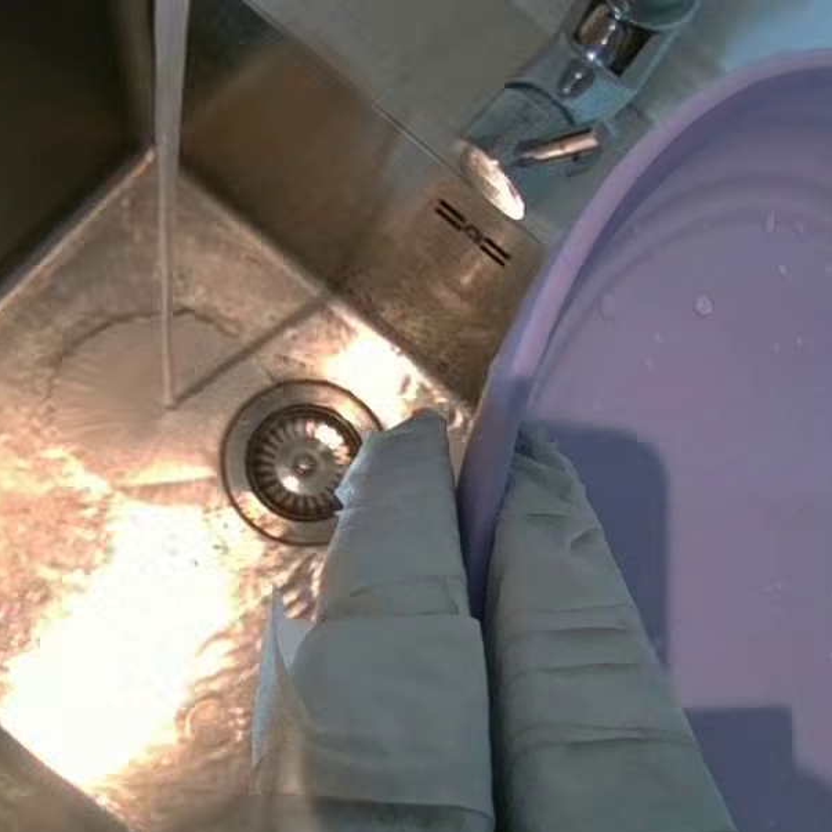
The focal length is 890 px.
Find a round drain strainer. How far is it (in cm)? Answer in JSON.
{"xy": [300, 426], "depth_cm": 64.6}
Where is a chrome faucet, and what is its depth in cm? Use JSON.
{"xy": [541, 129], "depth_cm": 39.4}
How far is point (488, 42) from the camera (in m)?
0.463
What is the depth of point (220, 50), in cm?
50.3
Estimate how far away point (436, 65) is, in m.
0.459
